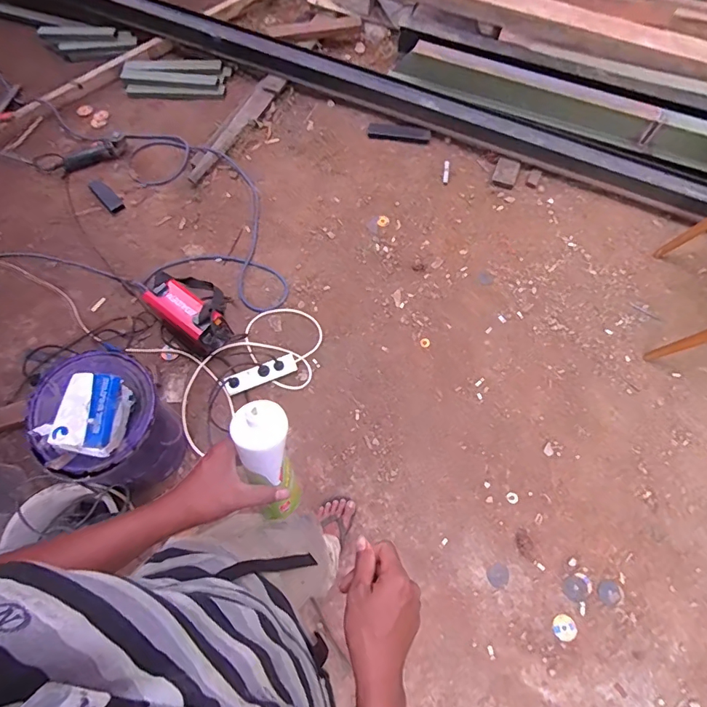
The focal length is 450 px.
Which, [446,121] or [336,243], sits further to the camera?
[446,121]

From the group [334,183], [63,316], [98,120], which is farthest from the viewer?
[98,120]

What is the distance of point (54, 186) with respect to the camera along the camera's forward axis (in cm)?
202.5

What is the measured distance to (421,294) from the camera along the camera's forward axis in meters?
1.74

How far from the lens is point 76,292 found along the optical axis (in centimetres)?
177.0

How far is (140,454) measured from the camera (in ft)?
4.21

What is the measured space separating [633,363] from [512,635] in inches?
40.17

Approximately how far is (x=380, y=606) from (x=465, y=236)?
5.359ft

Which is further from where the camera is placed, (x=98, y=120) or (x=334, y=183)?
(x=98, y=120)

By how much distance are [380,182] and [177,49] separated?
53.53 inches

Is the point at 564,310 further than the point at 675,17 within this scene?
No

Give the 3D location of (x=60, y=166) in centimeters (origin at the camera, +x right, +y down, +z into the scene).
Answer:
(-134.5, -85.8, 205.5)

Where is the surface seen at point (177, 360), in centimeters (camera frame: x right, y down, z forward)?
(-63.6, 2.5, 161.7)

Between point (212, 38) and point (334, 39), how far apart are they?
629 mm

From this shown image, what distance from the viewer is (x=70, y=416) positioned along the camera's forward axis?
1.06m

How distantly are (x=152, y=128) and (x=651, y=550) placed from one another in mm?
2657

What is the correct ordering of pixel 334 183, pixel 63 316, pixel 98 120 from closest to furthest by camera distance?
1. pixel 63 316
2. pixel 334 183
3. pixel 98 120

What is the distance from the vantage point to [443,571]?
1.36 metres

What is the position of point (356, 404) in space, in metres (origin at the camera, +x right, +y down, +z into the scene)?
(0.009, 0.178, 1.560)

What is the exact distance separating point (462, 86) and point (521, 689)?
92.95 inches

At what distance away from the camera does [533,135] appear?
6.566 ft

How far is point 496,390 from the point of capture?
1.58 m

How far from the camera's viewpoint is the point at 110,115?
2.20 m
